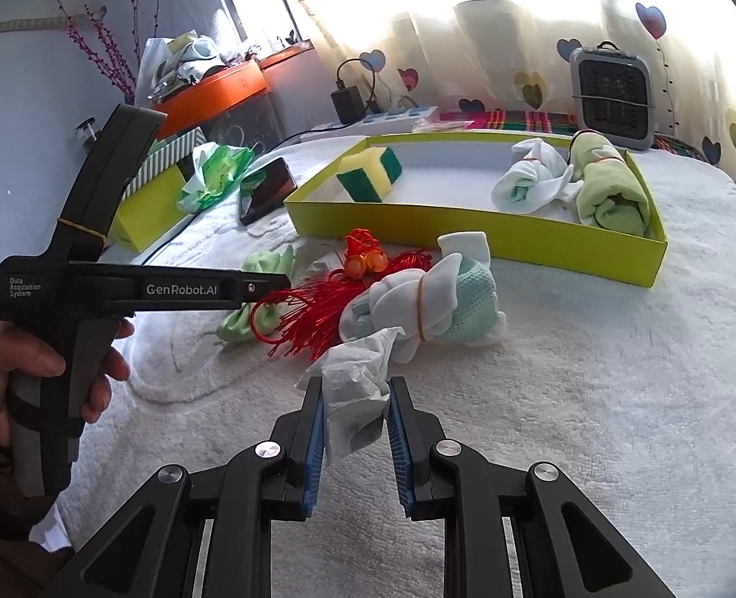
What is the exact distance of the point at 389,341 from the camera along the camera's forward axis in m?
0.12

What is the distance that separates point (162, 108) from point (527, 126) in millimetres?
672

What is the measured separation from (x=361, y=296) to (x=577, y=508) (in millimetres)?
141

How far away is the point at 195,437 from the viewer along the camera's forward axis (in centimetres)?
15.5

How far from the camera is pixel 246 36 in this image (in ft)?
1.73

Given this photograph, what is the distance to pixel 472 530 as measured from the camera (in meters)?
0.05

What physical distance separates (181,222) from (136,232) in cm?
8.3

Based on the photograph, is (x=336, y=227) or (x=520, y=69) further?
(x=520, y=69)

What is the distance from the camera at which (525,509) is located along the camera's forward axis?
2.38 inches

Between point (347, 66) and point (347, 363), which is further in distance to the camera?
point (347, 66)

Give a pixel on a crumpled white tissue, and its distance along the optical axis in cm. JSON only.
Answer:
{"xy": [356, 389], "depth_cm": 10.3}

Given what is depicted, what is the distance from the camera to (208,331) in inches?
8.72

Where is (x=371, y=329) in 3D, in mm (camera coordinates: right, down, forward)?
(2, 15, 158)

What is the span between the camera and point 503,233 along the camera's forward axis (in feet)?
0.57

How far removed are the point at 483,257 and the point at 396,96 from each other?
509 millimetres

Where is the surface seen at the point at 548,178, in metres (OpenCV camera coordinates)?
(0.128, -0.085, 0.193)

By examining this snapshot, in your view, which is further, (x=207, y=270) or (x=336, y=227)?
(x=336, y=227)

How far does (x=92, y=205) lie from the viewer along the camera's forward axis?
0.10 metres
